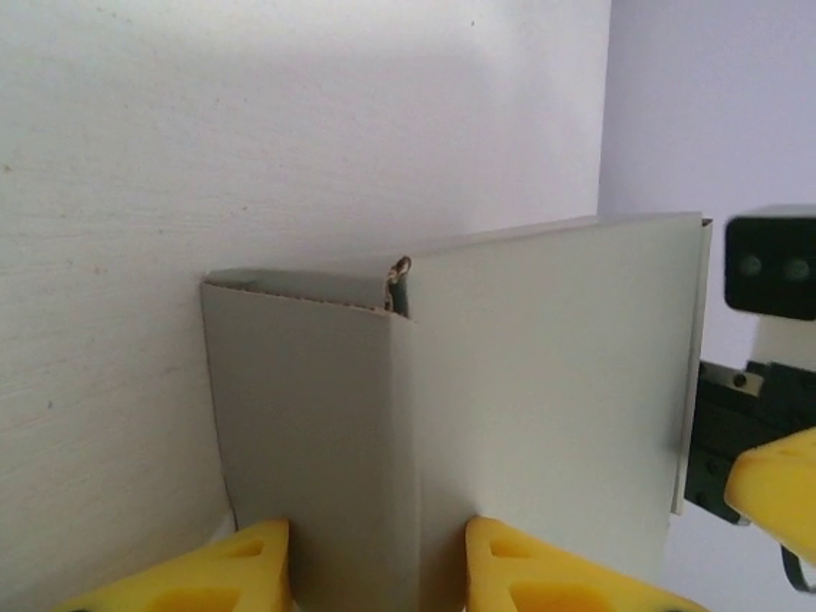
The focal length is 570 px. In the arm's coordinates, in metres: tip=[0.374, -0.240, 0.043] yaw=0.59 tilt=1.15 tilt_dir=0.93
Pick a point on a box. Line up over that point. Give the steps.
Box: at (471, 417)
Where the gripper would land: (236, 522)
Gap right in the image ≈ 0.002 m
Gap up in the image ≈ 0.024 m
Image right, in the arm's axes = (cos(yaw), sin(yaw)) = (cos(0.59), sin(0.59)) = (0.831, 0.556)
Image up, in the arm's axes = (-sin(yaw), cos(yaw)) = (-0.556, 0.831)
Move = gap right * image right + gap up * image up = 0.002 * (0.831, 0.556) + 0.024 * (-0.556, 0.831) = (-0.012, 0.021) m
Target = tip + move = (0.374, -0.240) + (-0.012, 0.021) = (0.362, -0.219) m
Distance to move = sqrt((-0.012)^2 + 0.021^2) = 0.024 m
Lined up before the move (within 0.02 m)? 0.024 >= 0.02, so no
